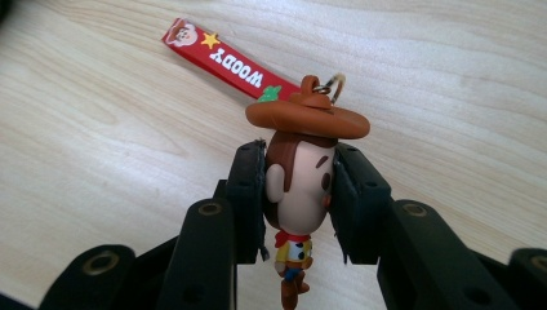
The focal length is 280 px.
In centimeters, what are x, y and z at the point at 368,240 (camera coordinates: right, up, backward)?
(2.7, -2.4, -7.9)

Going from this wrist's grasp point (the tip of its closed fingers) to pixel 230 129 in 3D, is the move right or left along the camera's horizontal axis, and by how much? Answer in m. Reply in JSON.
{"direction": "left", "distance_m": 0.035}

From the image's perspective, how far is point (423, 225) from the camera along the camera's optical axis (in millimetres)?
66

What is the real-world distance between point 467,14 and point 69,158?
0.26 m

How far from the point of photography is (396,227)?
0.225 ft

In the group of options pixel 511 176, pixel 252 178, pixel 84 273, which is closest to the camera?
pixel 84 273

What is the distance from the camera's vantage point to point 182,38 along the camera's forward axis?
0.529 ft

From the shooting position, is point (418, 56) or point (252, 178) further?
point (418, 56)

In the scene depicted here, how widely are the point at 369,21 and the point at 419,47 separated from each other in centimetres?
3.4

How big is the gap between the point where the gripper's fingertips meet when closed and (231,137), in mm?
73

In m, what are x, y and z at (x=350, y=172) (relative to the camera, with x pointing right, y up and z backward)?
(0.023, -0.005, -0.085)

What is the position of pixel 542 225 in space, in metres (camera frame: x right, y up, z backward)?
(0.160, -0.042, -0.166)

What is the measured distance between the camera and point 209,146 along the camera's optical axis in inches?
6.88

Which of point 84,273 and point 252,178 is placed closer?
point 84,273

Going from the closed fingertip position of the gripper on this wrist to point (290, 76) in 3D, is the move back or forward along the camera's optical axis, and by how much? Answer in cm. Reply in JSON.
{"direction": "forward", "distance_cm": 5.8}

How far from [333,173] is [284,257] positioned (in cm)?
3.3

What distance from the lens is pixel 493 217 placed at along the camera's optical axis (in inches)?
6.59

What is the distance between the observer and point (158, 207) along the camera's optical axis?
0.18 m

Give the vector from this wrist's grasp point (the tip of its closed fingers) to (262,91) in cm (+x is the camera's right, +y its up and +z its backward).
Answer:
(-1.5, 4.1, -4.1)

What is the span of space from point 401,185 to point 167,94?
0.15 meters

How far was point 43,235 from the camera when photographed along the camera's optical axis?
0.18m

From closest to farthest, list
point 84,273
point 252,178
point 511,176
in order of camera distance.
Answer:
point 84,273
point 252,178
point 511,176

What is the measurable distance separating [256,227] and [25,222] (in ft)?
0.62

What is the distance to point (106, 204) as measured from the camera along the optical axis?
0.18 m

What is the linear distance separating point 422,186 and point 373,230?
11.0cm

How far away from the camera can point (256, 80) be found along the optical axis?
0.16 meters

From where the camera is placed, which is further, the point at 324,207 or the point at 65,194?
the point at 65,194
